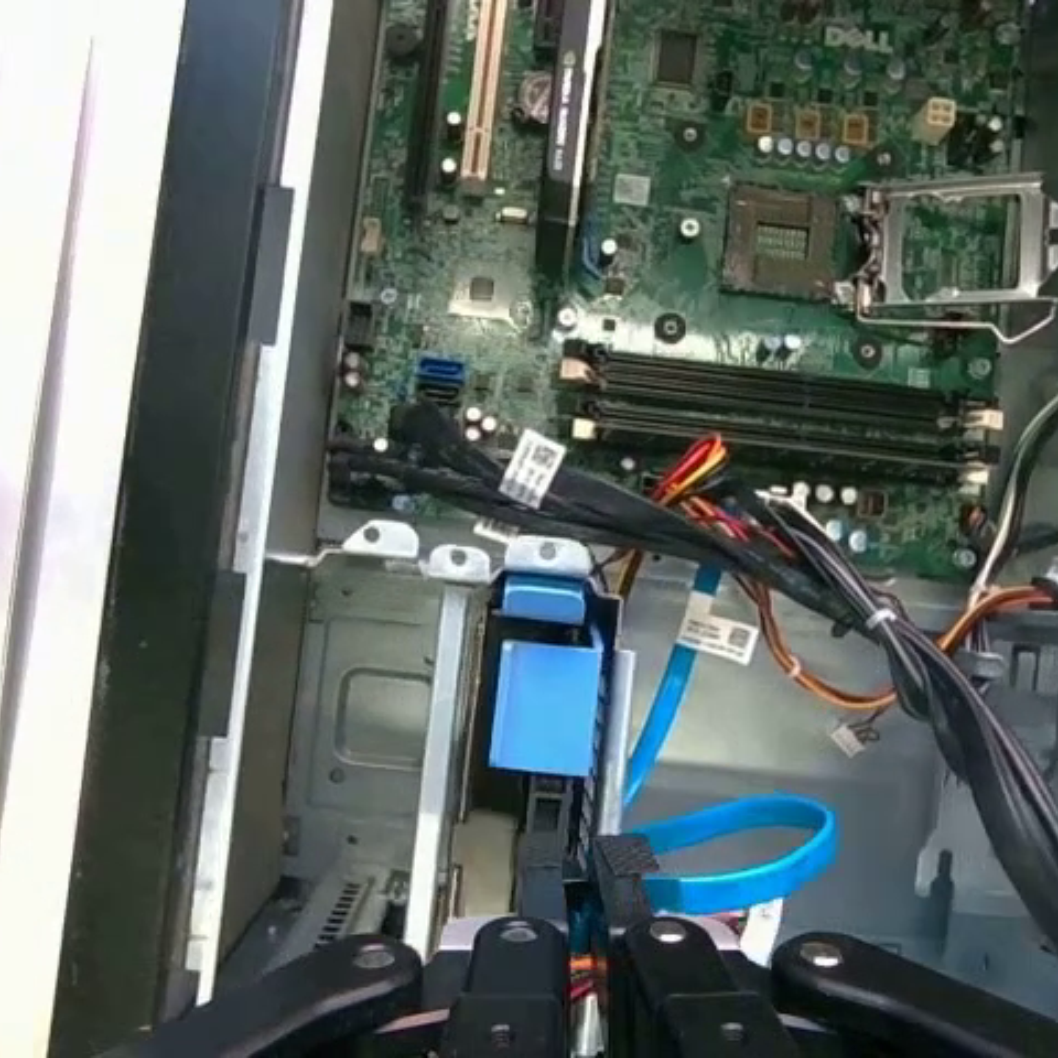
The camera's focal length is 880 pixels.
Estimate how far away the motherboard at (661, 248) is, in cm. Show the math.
Actual size: about 23.6 cm
Edge pixels: (362, 208), (1006, 294)
Size in pixels = sqrt((1006 - 362)^2 + (294 - 208)^2) = 650 px
Distance = focal length * actual size / size in pixels = 880 * 23.6 / 650 = 32.0 cm
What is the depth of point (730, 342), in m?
0.329
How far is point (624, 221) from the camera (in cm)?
33.0
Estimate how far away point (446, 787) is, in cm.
18.2
